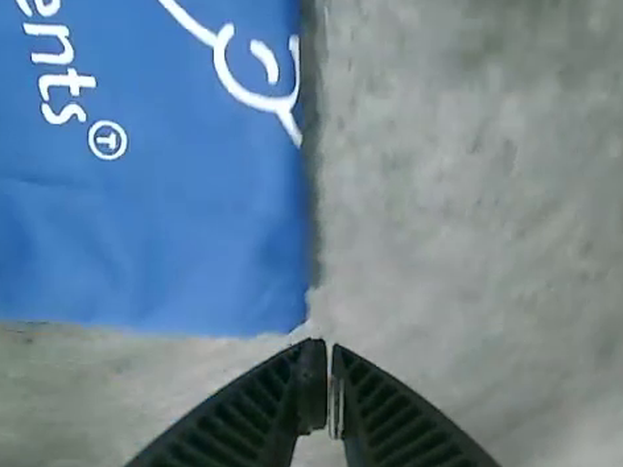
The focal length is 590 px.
From the viewpoint of this photo, the folded blue shirt at [118, 143] is 20.8 cm away.
The distance from the camera to the point at [24, 325] is 24.7 cm.
The vector from the folded blue shirt at [118, 143] to the point at [522, 8] has a length of 13.8 cm.
Of the point at [522, 8] and the point at [165, 422], the one sitting further away is the point at [165, 422].
In this image, the depth of the point at [295, 264] is roughly 21.9 cm.
